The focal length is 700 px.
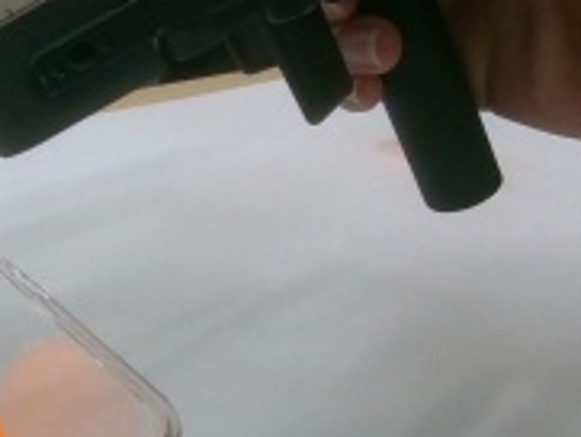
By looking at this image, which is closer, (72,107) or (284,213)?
(72,107)

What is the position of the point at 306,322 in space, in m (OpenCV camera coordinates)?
(0.006, 0.043, 0.288)

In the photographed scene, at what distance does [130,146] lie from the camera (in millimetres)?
443

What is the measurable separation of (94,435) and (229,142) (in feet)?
1.15

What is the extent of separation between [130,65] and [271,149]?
331 millimetres

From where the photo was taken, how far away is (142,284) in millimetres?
299

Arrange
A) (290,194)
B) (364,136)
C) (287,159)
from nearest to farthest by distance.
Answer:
(290,194) → (287,159) → (364,136)

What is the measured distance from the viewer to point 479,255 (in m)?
0.36

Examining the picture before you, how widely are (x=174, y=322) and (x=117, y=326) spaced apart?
0.076ft

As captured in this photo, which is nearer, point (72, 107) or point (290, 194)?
point (72, 107)

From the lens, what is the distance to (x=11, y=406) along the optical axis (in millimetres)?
167

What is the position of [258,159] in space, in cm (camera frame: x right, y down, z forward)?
(-2.2, -3.8, 44.8)

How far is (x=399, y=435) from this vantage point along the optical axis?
23.5 cm

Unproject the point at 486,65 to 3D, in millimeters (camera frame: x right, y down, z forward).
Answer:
(58, -46, 219)

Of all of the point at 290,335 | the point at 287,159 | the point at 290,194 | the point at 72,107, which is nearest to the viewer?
the point at 72,107

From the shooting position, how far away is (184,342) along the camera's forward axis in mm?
266

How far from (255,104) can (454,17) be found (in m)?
0.34

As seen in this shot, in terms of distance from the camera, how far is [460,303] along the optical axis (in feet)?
1.04

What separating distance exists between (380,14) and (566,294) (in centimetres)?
19.2

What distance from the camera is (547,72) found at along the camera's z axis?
20.7cm

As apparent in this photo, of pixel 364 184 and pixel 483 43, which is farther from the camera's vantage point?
pixel 364 184

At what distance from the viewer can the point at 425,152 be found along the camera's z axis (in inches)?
8.62

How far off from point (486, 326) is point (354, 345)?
0.06 meters
